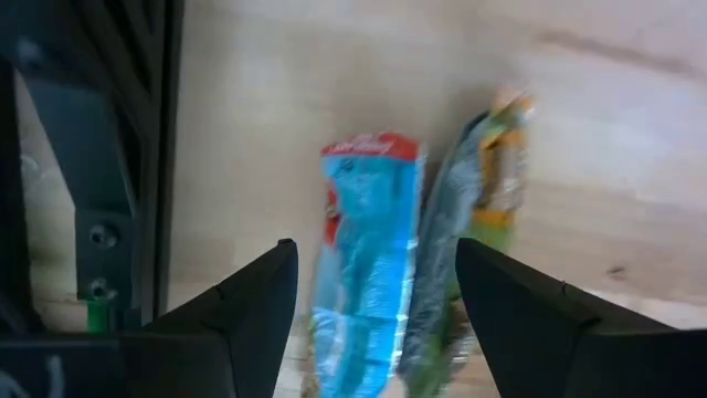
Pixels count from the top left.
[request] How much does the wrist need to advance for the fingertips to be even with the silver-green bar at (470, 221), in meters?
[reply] Roughly 0.015 meters ahead of the tips.
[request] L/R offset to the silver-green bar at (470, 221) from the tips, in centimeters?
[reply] From here, 2.9 centimeters to the right.
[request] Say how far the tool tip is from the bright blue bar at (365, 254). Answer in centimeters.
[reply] Close to 0.9 centimeters.
